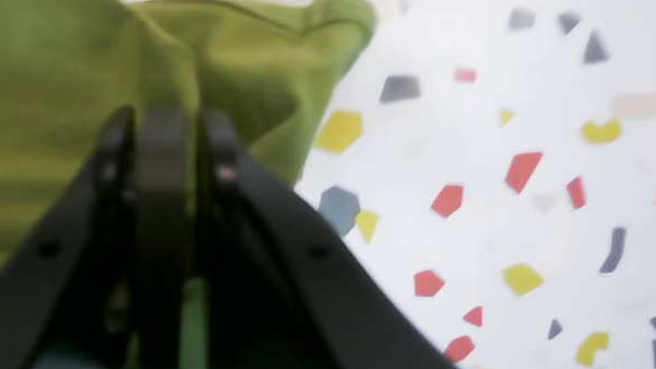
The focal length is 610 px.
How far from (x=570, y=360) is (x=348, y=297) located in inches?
6.31

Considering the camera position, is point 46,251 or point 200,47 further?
point 200,47

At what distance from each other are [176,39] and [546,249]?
13.1 cm

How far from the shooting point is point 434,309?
19.6 cm

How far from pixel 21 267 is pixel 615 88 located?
0.19m

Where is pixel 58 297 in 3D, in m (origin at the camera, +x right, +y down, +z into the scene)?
(-0.033, 0.014, 0.069)

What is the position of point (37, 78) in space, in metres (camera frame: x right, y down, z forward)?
(-0.067, -0.025, 0.132)

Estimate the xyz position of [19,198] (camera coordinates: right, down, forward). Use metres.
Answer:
(-0.072, 0.003, 0.131)

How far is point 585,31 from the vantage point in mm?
203

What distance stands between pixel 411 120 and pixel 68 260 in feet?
0.42

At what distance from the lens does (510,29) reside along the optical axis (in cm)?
19.5

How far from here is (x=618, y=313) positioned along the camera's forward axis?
217 millimetres

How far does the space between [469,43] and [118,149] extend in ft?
0.41

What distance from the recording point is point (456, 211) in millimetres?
195

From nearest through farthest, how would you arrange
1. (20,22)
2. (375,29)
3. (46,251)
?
1. (46,251)
2. (20,22)
3. (375,29)

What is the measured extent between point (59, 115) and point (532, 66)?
0.448 feet

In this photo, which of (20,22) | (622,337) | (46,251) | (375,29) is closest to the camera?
(46,251)

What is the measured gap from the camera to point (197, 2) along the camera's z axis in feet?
0.52

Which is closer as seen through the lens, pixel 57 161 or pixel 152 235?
pixel 152 235

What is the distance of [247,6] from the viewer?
6.43 inches

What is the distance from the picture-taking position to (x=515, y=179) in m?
0.20

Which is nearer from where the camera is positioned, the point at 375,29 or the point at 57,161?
the point at 57,161

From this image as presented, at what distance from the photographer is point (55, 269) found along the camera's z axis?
73 mm
